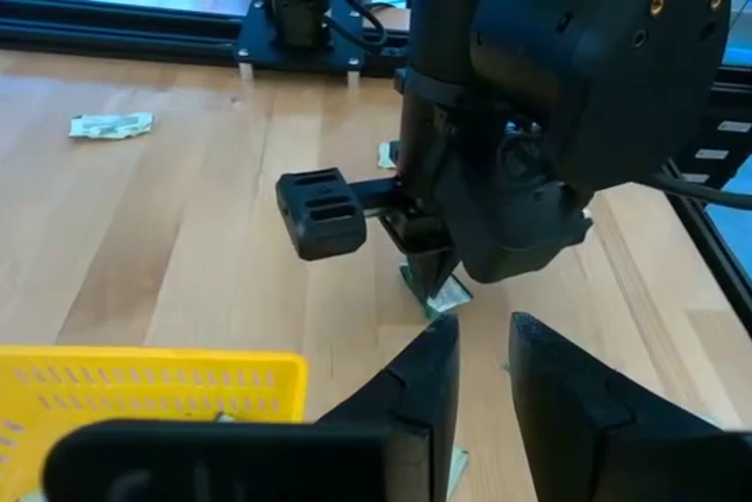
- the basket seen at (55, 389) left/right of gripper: left
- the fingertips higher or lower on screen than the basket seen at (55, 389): higher
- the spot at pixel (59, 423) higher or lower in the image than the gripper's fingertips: lower
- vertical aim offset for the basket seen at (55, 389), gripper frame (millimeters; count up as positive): -81
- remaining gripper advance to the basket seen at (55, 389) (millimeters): 85
